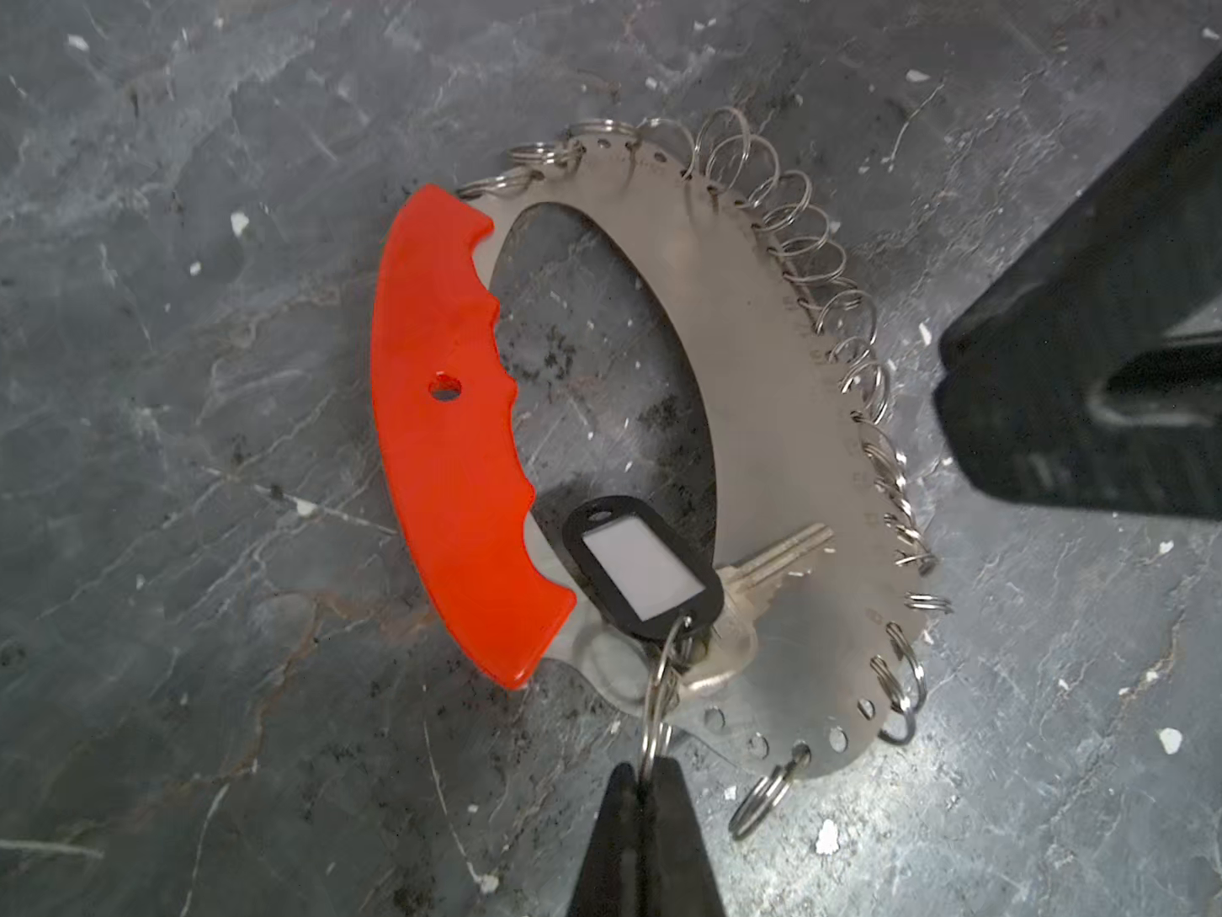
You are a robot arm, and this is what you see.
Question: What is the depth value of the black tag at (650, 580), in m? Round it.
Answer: approximately 0.14 metres

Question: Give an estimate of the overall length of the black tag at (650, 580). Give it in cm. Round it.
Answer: approximately 4 centimetres

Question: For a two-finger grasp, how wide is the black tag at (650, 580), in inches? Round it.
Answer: approximately 1 inch

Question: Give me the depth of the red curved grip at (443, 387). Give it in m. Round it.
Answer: approximately 0.15 metres

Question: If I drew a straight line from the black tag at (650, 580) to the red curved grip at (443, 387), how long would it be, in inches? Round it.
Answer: approximately 3 inches

